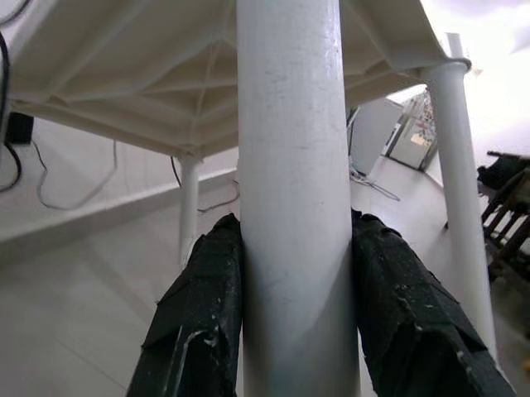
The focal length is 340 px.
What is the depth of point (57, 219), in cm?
79.1
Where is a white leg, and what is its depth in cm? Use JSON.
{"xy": [299, 327], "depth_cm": 7.5}
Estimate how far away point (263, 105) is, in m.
0.081
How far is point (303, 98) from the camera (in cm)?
7.9
